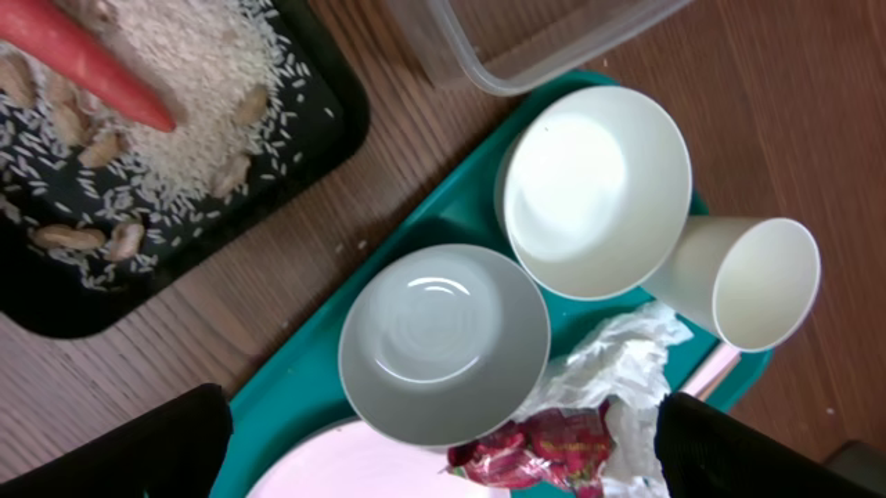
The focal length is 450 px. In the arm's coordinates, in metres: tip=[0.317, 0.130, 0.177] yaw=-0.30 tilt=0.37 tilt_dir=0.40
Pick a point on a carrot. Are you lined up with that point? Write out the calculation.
Carrot: pixel (38, 28)
Going straight down, the gripper lands at: (354, 240)
Offset right in the picture ~ -0.126 m
Offset up in the picture ~ 0.100 m
Picture right, in the arm's axes = (cos(yaw), sin(yaw)) = (cos(-0.30), sin(-0.30)) = (0.955, -0.296)
Picture up, in the arm's axes = (-sin(yaw), cos(yaw)) = (0.296, 0.955)
Move = offset right * picture right + offset up * picture up = -0.126 * (0.955, -0.296) + 0.100 * (0.296, 0.955) = (-0.091, 0.133) m
Goal = tip + move = (0.317, 0.130) + (-0.091, 0.133) = (0.226, 0.263) m
Distance to move = sqrt((-0.091)**2 + 0.133**2) = 0.161 m
Lined up (within 0.02 m)? 0.161 >= 0.02, so no
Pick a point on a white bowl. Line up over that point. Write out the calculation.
White bowl: pixel (445, 346)
Going straight down, the gripper lands at: (354, 240)
Offset right in the picture ~ 0.055 m
Offset up in the picture ~ -0.072 m
Picture right, in the arm's axes = (cos(yaw), sin(yaw)) = (cos(-0.30), sin(-0.30)) = (0.955, -0.296)
Picture up, in the arm's axes = (-sin(yaw), cos(yaw)) = (0.296, 0.955)
Move = offset right * picture right + offset up * picture up = 0.055 * (0.955, -0.296) + (-0.072) * (0.296, 0.955) = (0.031, -0.085) m
Goal = tip + move = (0.317, 0.130) + (0.031, -0.085) = (0.348, 0.045) m
Distance to move = sqrt(0.031**2 + (-0.085)**2) = 0.090 m
Lined up before the move (within 0.02 m)? 0.090 >= 0.02, so no
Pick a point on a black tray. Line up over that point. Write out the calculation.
Black tray: pixel (65, 311)
Going straight down, the gripper lands at: (354, 240)
Offset right in the picture ~ -0.141 m
Offset up in the picture ~ -0.025 m
Picture right, in the arm's axes = (cos(yaw), sin(yaw)) = (cos(-0.30), sin(-0.30)) = (0.955, -0.296)
Picture up, in the arm's axes = (-sin(yaw), cos(yaw)) = (0.296, 0.955)
Move = offset right * picture right + offset up * picture up = -0.141 * (0.955, -0.296) + (-0.025) * (0.296, 0.955) = (-0.142, 0.018) m
Goal = tip + move = (0.317, 0.130) + (-0.142, 0.018) = (0.175, 0.148) m
Distance to move = sqrt((-0.142)**2 + 0.018**2) = 0.143 m
Lined up before the move (within 0.02 m)? 0.143 >= 0.02, so no
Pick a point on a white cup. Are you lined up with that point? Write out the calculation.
White cup: pixel (737, 278)
Going straight down, the gripper lands at: (354, 240)
Offset right in the picture ~ 0.238 m
Offset up in the picture ~ -0.026 m
Picture right, in the arm's axes = (cos(yaw), sin(yaw)) = (cos(-0.30), sin(-0.30)) = (0.955, -0.296)
Picture up, in the arm's axes = (-sin(yaw), cos(yaw)) = (0.296, 0.955)
Move = offset right * picture right + offset up * picture up = 0.238 * (0.955, -0.296) + (-0.026) * (0.296, 0.955) = (0.220, -0.095) m
Goal = tip + move = (0.317, 0.130) + (0.220, -0.095) = (0.537, 0.035) m
Distance to move = sqrt(0.220**2 + (-0.095)**2) = 0.240 m
Lined up (within 0.02 m)? 0.240 >= 0.02, so no
